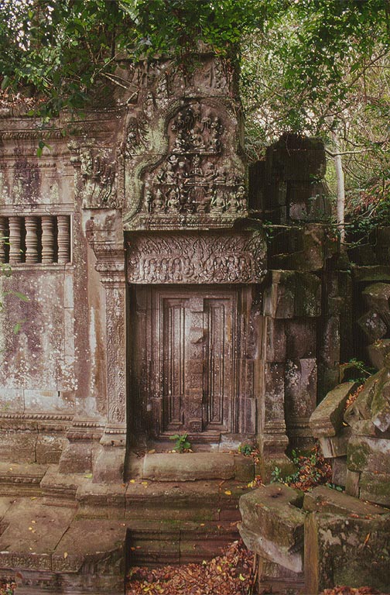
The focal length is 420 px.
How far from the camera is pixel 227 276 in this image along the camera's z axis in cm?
487

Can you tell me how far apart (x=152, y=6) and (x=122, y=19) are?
0.66m

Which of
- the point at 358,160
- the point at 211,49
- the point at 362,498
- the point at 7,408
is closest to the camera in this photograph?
the point at 362,498

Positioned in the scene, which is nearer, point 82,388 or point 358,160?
point 82,388

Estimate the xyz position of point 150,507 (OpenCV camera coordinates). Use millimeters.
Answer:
(-488, 2296, 4586)

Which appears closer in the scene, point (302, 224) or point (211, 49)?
point (211, 49)

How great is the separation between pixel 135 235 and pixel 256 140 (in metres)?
3.73

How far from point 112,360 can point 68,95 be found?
2998mm

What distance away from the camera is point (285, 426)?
16.1 ft

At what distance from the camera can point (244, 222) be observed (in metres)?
4.80

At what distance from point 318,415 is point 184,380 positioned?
173 cm

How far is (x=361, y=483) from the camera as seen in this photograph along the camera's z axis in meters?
3.66

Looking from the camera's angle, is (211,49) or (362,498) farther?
(211,49)

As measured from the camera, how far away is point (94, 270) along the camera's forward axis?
201 inches

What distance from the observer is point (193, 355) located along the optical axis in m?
5.21

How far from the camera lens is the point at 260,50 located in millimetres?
7000

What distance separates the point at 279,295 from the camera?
15.5 ft

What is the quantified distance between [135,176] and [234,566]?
167 inches

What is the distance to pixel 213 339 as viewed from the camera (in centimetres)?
528

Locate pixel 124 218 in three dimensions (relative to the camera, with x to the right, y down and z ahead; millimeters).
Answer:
(-788, -892, 4703)

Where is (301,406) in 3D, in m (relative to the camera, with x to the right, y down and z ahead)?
(1.29, 1.32, 5.08)

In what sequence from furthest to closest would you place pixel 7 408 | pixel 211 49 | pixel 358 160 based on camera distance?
pixel 358 160 > pixel 7 408 > pixel 211 49

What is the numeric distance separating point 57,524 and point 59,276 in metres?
2.85
